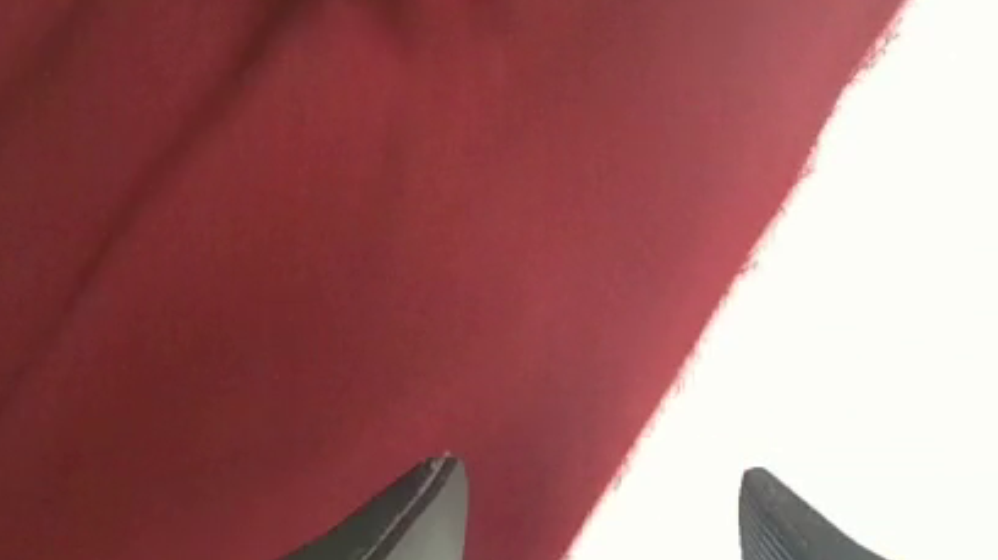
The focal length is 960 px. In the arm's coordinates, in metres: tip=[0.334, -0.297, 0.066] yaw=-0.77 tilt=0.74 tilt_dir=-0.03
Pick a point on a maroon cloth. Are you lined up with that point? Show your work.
Maroon cloth: pixel (319, 128)
Going straight down, the gripper lands at: (466, 386)
Error right in the picture ~ -0.022 m
Error up in the picture ~ 0.050 m
Picture right, in the arm's axes = (cos(yaw), sin(yaw)) = (cos(-0.77), sin(-0.77)) = (0.718, -0.696)
Picture up, in the arm's axes = (-sin(yaw), cos(yaw)) = (0.696, 0.718)
Move = error right * picture right + error up * picture up = -0.022 * (0.718, -0.696) + 0.050 * (0.696, 0.718) = (0.019, 0.051) m
Goal = tip + move = (0.334, -0.297) + (0.019, 0.051) = (0.353, -0.246) m
Distance to move = sqrt(0.019**2 + 0.051**2) = 0.054 m
Lined up (within 0.02 m)? 0.054 >= 0.02, so no
